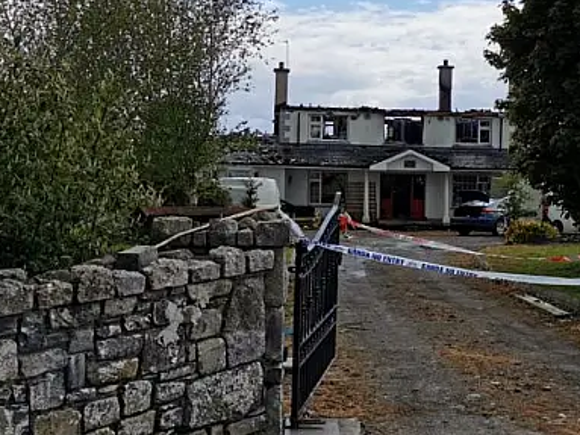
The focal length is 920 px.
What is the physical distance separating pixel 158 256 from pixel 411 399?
3.00 m

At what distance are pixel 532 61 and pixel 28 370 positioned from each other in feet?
41.4

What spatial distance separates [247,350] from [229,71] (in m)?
12.1

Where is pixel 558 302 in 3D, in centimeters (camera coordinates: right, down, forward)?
(416, 133, 1406)

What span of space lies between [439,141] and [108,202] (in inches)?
1510

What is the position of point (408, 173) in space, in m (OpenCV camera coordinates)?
(5.36, -1.99, 41.58)

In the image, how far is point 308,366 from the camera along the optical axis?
6772 millimetres

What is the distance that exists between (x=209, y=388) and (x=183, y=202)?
414 inches

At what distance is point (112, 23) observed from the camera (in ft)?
46.8

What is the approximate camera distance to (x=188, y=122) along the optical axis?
620 inches

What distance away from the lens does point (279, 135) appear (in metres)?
43.9

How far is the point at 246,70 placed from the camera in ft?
58.6

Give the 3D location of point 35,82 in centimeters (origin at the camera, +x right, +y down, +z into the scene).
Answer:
(-172, -92, 650)

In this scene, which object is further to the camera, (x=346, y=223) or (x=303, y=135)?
(x=303, y=135)

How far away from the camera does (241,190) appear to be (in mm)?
23999

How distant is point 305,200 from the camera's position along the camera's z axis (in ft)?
137

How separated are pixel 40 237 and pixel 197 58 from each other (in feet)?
36.0

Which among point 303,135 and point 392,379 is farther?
point 303,135

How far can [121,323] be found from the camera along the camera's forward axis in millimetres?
5182

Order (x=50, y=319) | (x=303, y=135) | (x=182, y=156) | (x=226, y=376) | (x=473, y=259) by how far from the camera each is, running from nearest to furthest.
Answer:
(x=50, y=319), (x=226, y=376), (x=182, y=156), (x=473, y=259), (x=303, y=135)

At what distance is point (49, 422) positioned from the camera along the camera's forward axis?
15.7ft

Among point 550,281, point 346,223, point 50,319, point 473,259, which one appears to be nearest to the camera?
point 50,319

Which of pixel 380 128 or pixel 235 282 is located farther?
pixel 380 128
